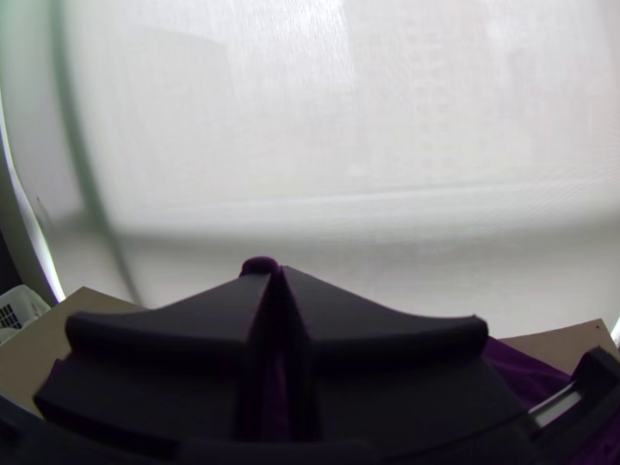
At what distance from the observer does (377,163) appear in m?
0.404

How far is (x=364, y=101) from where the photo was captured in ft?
1.213

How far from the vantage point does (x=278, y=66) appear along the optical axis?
372 millimetres

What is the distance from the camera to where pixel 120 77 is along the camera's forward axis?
0.431m

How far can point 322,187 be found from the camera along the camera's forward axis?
0.441 meters

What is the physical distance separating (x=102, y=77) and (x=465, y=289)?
0.813 m

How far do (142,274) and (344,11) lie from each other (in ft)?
2.318

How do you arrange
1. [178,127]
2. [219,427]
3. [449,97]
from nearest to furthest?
1. [219,427]
2. [449,97]
3. [178,127]

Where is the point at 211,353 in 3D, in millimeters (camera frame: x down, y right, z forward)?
(18, -14, 38)

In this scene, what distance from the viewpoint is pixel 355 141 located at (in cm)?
39.9

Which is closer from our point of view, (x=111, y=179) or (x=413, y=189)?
(x=413, y=189)

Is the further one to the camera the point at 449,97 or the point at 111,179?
the point at 111,179

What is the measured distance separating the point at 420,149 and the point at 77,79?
0.730 m

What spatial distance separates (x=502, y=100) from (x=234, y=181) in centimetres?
43.7

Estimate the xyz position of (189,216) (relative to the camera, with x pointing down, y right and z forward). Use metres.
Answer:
(-0.027, -0.230, 0.531)

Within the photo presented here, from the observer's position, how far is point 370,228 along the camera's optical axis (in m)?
0.451

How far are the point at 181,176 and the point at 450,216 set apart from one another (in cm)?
46.2

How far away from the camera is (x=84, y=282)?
0.755 m

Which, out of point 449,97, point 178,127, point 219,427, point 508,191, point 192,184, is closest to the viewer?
point 219,427

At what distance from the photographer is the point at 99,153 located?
52.5 centimetres

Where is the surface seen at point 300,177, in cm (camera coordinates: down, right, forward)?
(-8.3, -1.5, 44.3)

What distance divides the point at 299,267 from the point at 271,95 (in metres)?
0.288

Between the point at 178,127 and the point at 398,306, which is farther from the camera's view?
the point at 398,306
